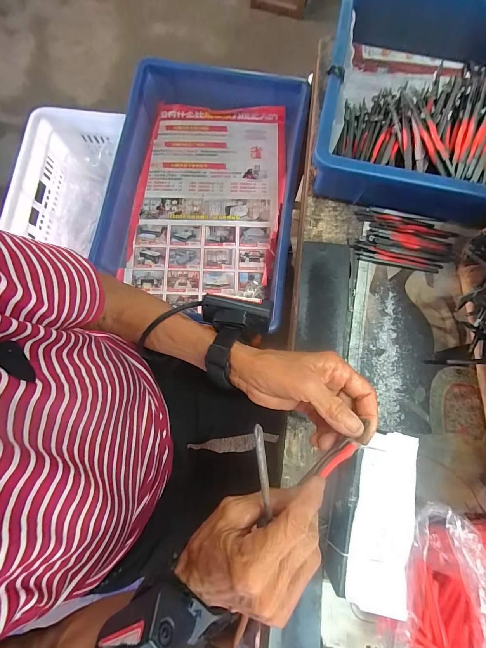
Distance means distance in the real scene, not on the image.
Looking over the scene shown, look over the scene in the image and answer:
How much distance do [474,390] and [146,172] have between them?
0.583 m

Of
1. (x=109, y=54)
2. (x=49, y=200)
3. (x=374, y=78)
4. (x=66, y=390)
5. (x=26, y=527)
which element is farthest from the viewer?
(x=109, y=54)

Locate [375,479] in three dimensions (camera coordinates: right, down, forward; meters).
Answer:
(0.131, 0.153, 0.284)

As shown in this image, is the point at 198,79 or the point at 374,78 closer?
the point at 374,78

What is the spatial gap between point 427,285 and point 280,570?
34.8 centimetres

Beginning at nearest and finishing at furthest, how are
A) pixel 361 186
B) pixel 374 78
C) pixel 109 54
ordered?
pixel 361 186, pixel 374 78, pixel 109 54

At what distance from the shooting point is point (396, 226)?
1.222ft

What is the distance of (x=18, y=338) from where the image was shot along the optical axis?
0.226 meters

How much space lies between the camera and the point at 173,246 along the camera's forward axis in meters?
0.485

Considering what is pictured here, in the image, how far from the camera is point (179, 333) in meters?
0.288

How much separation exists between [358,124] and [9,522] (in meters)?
0.505

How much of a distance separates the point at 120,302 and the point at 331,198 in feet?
0.969

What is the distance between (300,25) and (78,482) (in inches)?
61.73

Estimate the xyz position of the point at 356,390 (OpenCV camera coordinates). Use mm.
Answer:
(95, 55, 241)

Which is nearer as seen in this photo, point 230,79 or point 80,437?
point 80,437

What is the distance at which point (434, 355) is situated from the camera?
1.158 ft

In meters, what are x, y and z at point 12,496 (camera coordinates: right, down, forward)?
(-0.155, 0.116, 0.194)

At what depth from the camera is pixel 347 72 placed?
34.3cm

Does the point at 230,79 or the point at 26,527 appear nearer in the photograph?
the point at 26,527

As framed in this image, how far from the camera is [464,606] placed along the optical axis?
26.1cm

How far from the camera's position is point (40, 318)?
24.8 centimetres

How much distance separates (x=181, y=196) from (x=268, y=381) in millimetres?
394

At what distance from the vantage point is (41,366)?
241mm
